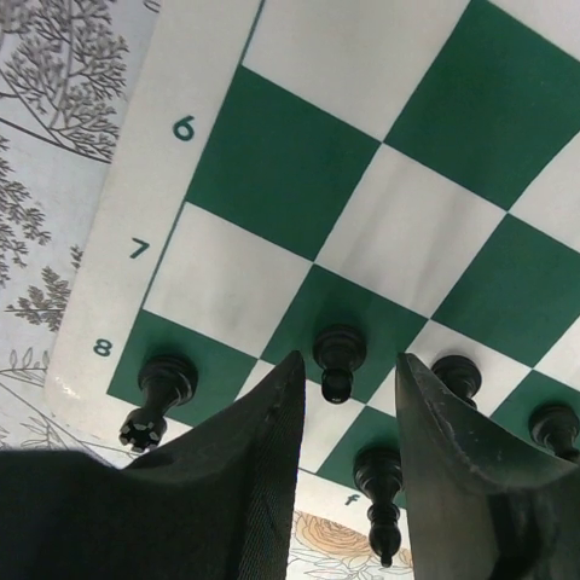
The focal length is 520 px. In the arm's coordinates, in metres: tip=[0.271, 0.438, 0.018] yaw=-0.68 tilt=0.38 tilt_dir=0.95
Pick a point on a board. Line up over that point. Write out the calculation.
Board: at (528, 184)
Spot straight below the gripper: (351, 354)
Error right in the image ≈ 0.044 m
Error up in the image ≈ 0.049 m
Image right, in the arm's axes = (cos(yaw), sin(yaw)) = (cos(-0.68), sin(-0.68)) = (0.778, -0.629)
Image up, in the arm's axes = (-sin(yaw), cos(yaw)) = (0.629, 0.778)
Move = error right · image right + error up · image up = 0.044 · (0.778, -0.629) + 0.049 · (0.629, 0.778) = (0.065, 0.010) m
Target = tip + move = (0.271, 0.438) + (0.065, 0.010) = (0.336, 0.448) m
Distance to move = √(0.065² + 0.010²) = 0.066 m
Lined up before the move (within 0.02 m)? 0.066 ≥ 0.02, so no
